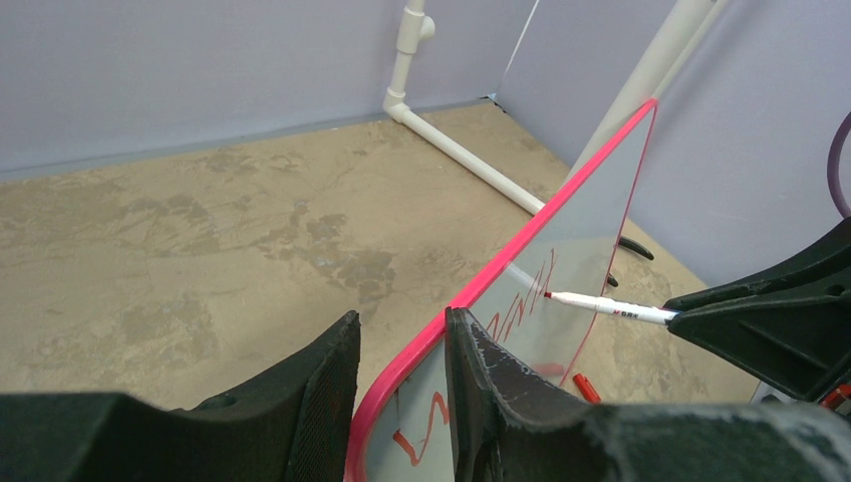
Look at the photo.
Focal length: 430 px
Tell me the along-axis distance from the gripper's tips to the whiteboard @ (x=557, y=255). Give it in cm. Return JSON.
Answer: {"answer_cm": 8.4}
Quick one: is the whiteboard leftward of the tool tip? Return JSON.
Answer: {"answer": false}
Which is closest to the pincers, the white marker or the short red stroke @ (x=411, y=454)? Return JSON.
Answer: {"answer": "short red stroke"}
